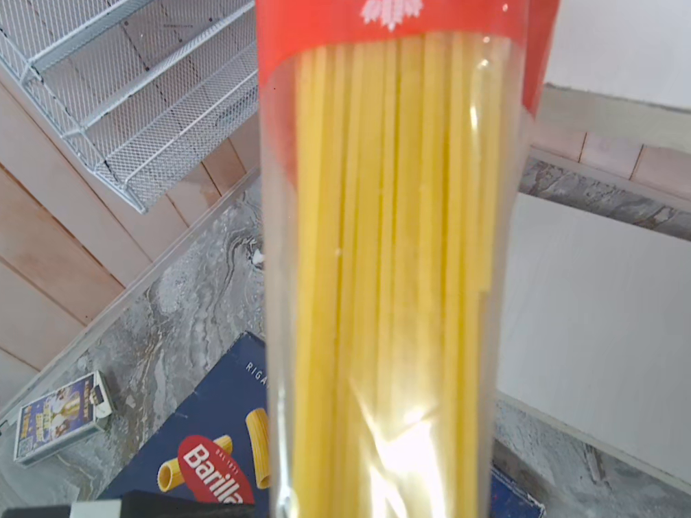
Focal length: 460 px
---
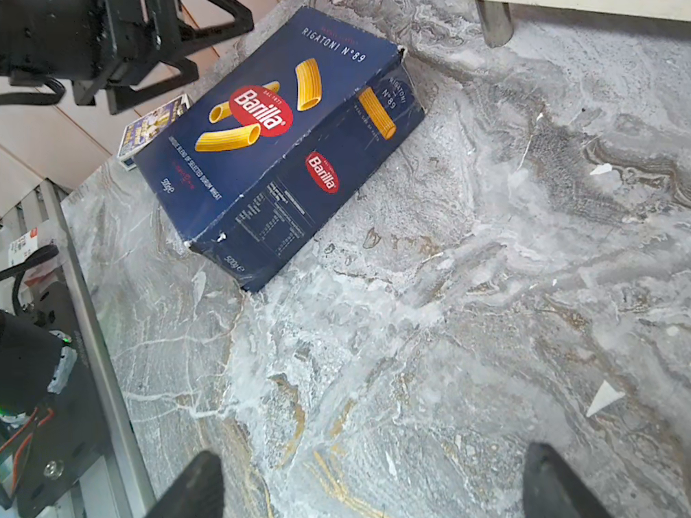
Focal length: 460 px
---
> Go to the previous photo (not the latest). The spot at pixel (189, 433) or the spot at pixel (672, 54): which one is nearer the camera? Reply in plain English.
Comparing how far the spot at pixel (189, 433) and the spot at pixel (672, 54) are from the camera, the nearer is the spot at pixel (672, 54).
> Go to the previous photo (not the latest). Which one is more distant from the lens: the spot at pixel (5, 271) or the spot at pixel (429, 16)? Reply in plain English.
In terms of distance to the camera, between the spot at pixel (5, 271) and the spot at pixel (429, 16) the larger belongs to the spot at pixel (5, 271).
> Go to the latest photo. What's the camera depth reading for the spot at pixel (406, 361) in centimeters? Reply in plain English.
The distance from the camera to the spot at pixel (406, 361) is 27.5 cm.
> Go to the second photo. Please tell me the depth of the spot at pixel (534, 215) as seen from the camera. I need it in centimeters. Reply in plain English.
The spot at pixel (534, 215) appears at a camera distance of 28.2 cm.
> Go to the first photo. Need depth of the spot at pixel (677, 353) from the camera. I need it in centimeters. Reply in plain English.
From where the picture was taken, the spot at pixel (677, 353) is about 36.4 cm away.
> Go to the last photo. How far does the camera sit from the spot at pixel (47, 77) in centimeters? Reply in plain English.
The depth of the spot at pixel (47, 77) is 28.5 cm.
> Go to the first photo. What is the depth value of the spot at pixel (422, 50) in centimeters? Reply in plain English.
From where the picture was taken, the spot at pixel (422, 50) is about 6.5 cm away.
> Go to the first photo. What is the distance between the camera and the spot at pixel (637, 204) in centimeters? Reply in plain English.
Along the camera's viewing axis, the spot at pixel (637, 204) is 51.6 cm out.
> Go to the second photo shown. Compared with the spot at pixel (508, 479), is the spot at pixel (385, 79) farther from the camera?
Yes
